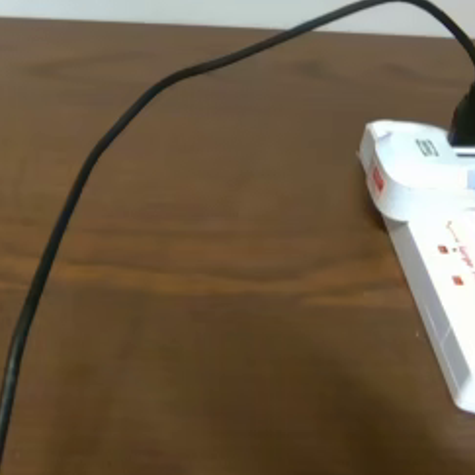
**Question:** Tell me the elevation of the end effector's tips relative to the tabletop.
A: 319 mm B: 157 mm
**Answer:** B

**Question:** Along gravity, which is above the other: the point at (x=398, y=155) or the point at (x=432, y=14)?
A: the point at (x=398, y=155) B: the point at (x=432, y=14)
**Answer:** A

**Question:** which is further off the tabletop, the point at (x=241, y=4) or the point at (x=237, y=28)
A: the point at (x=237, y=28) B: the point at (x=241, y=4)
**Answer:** B

